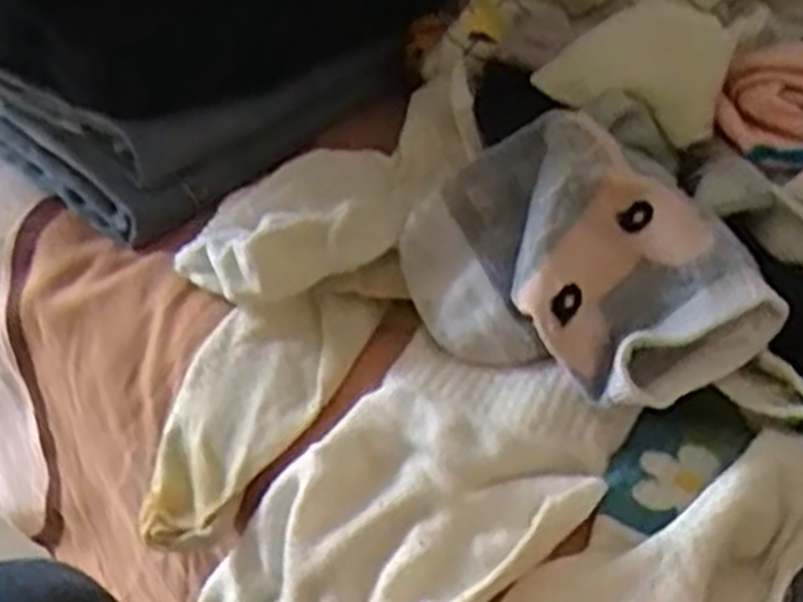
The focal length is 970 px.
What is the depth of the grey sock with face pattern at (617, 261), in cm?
31.7
